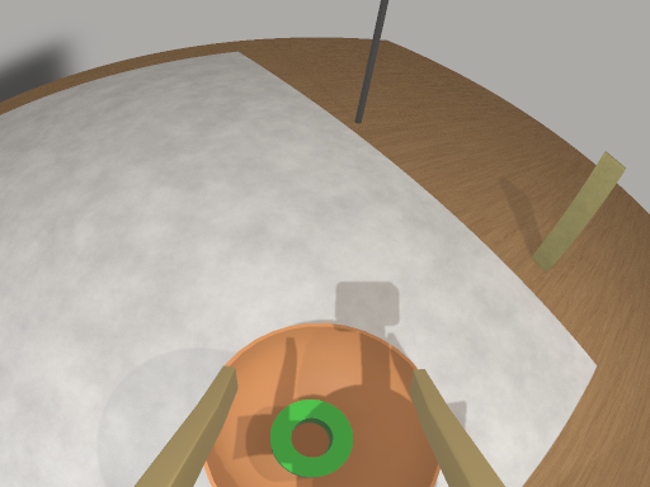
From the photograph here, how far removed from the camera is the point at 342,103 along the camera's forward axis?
8.493 feet

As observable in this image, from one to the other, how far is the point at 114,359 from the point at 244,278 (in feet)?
0.522

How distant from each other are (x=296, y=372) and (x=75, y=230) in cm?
33.7

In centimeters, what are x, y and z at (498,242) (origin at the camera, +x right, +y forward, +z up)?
(97.2, 165.4, 0.4)

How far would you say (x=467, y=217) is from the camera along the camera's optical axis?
1.762m

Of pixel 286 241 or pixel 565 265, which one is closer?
pixel 286 241

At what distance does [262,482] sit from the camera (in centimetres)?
19.5

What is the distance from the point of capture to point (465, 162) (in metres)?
2.214

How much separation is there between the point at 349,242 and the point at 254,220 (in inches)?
4.73

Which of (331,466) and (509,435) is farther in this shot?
(509,435)

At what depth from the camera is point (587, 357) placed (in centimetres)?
31.4

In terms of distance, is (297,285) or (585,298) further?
(585,298)

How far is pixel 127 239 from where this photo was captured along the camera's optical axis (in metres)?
0.345

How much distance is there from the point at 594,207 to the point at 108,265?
180.6 cm

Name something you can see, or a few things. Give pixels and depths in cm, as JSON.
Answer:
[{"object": "bowl", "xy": [333, 378], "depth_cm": 26.4}]

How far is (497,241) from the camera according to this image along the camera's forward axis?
1.660 meters

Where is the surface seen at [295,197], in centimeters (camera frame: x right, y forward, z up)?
(-4.0, 43.6, 6.2)

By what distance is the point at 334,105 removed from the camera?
2.527 m
